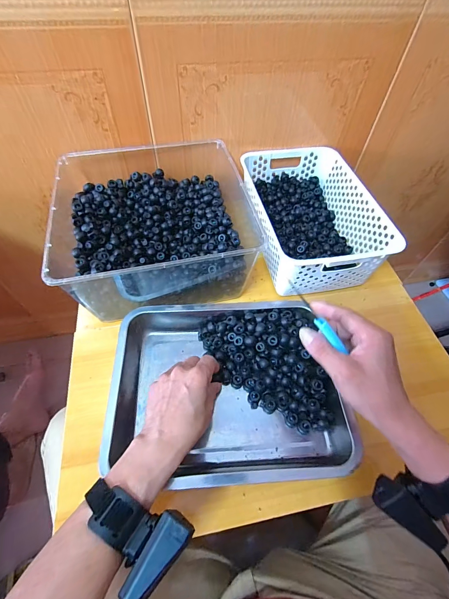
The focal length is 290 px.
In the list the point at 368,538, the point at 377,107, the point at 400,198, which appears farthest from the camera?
the point at 400,198

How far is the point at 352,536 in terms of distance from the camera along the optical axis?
1.346ft

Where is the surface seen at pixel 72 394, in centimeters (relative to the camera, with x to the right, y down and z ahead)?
(-21.8, 13.6, 41.2)

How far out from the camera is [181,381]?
0.341m

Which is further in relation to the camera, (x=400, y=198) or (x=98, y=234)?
(x=400, y=198)

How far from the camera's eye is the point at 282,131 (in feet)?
1.864

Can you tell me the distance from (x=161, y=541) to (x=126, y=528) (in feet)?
0.113

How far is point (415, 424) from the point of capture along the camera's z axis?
27.4 centimetres

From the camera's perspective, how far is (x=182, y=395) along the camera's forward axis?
332mm

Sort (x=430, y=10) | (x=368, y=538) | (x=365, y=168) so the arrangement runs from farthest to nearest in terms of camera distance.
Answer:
(x=365, y=168) > (x=430, y=10) > (x=368, y=538)

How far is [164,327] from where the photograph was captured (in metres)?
0.472

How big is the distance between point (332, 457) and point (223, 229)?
1.289 ft

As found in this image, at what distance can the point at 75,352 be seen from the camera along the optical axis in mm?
453

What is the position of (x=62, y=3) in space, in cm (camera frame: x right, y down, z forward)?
(-21.4, -39.0, 37.9)

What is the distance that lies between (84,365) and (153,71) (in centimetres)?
47.0

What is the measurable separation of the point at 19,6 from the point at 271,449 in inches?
26.39

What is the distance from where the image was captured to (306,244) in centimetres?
55.6

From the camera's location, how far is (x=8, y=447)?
0.694 m

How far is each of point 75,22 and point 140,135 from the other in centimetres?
16.1

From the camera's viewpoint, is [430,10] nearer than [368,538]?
No

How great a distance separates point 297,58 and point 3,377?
1.132 m

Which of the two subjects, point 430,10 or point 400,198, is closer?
point 430,10

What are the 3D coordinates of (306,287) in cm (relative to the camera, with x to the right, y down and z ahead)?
(14.1, -2.0, 49.7)
